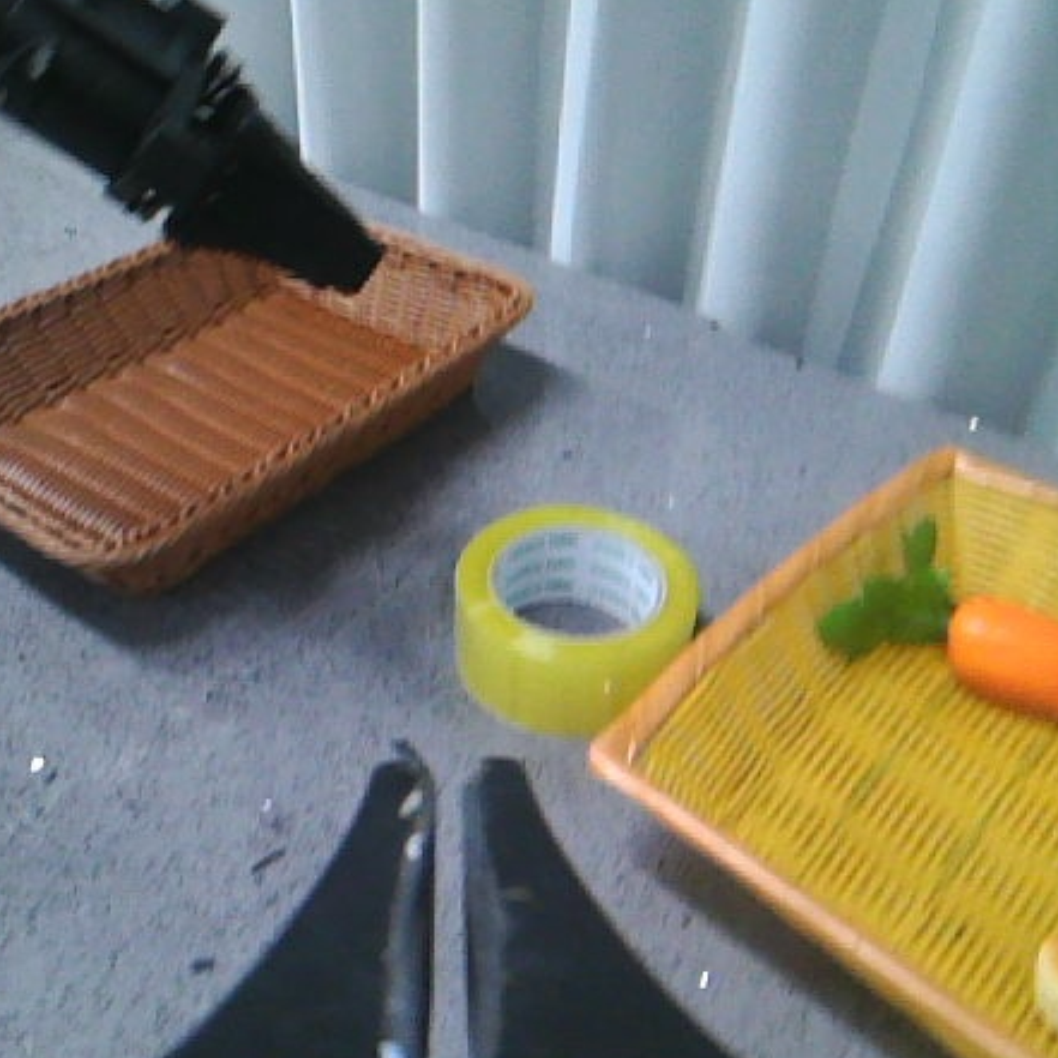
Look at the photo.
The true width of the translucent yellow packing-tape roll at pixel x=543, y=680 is 10.5cm.
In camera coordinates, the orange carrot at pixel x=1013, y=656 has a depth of 50.8cm.
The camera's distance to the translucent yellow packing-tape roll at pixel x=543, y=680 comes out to 51.2cm.
